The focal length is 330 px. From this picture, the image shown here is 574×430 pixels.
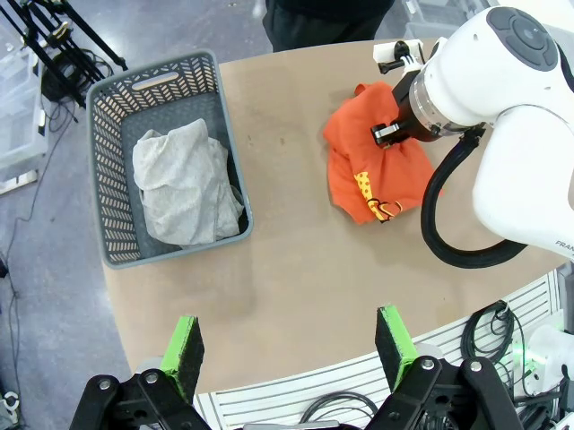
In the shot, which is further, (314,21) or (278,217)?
(314,21)

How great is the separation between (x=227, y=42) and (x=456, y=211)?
148.5cm

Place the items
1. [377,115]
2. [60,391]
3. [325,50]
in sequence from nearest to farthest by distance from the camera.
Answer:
[377,115] → [325,50] → [60,391]

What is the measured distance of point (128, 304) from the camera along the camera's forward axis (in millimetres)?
521

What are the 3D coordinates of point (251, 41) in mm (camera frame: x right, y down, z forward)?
(-182, -926, 1548)

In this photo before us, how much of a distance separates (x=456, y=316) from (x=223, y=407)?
0.538 metres

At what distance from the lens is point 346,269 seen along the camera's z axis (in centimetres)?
54.6

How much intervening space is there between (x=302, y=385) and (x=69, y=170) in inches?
59.89

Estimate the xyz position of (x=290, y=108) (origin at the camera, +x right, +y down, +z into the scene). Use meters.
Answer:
(0.008, -0.197, 0.578)

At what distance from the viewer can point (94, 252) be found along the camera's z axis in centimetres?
137.0

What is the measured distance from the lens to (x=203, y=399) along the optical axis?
2.097 ft

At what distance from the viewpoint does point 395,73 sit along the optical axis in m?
0.599

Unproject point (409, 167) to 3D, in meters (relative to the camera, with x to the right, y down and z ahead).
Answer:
(0.210, -0.081, 0.521)

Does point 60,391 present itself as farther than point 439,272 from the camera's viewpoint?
Yes

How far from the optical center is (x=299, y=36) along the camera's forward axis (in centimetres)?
81.1

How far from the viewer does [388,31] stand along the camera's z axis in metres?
1.609

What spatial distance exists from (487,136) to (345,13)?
458 mm

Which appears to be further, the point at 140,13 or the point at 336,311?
the point at 140,13

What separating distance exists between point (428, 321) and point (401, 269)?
0.117 m

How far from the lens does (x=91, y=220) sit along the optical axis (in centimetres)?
138.9

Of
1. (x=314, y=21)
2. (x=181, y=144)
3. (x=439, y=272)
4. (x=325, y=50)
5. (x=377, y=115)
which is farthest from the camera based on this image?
(x=314, y=21)

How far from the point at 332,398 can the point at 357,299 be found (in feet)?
0.934

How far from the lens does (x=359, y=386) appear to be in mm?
658
